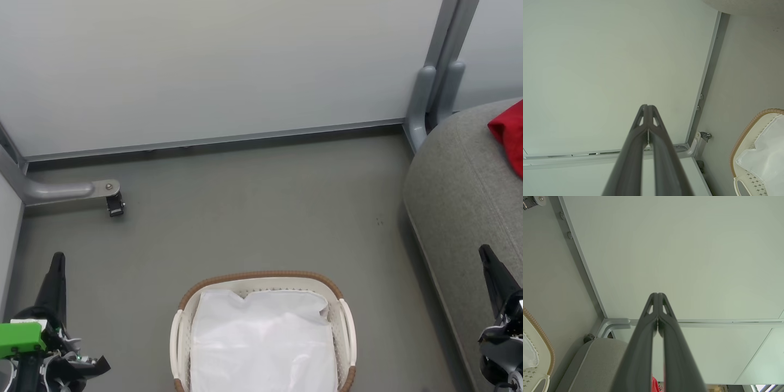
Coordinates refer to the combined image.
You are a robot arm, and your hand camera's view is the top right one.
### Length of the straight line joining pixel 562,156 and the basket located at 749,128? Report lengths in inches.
Estimated: 41.9 in.

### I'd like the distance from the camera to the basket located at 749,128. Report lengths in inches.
Roughly 15.8 in from the viewpoint.

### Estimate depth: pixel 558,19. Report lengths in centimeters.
That's 52.1 cm.

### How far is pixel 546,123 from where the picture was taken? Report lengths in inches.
The camera is 29.0 in from pixel 546,123.

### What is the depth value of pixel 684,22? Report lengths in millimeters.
Depth: 612 mm.

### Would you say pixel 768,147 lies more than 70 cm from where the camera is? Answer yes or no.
no

